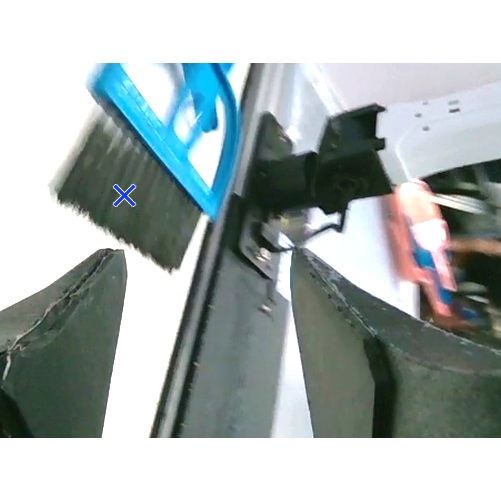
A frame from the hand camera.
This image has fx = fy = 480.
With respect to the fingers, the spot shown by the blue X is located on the left.
